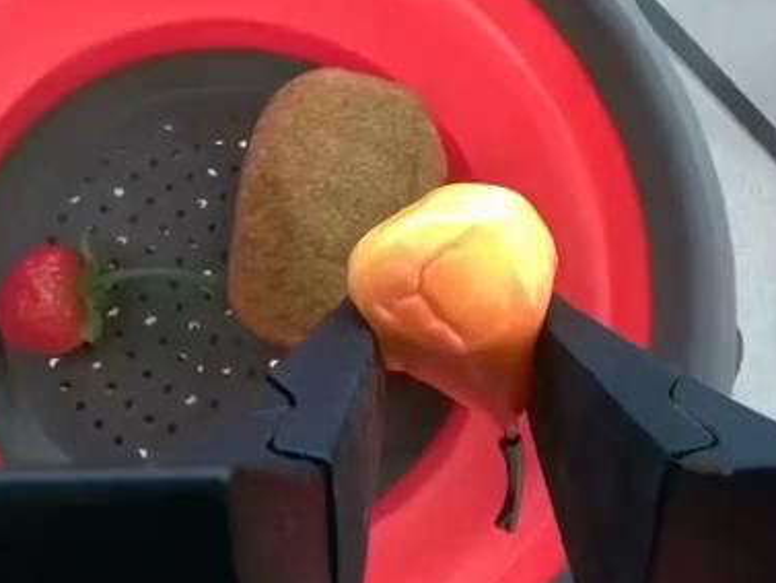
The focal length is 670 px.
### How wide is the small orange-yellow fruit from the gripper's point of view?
2.8 centimetres.

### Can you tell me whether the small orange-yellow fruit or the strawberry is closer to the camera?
The small orange-yellow fruit.

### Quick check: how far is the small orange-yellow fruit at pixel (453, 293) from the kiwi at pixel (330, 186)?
6.7 centimetres.

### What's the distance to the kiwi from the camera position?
14.8 centimetres.

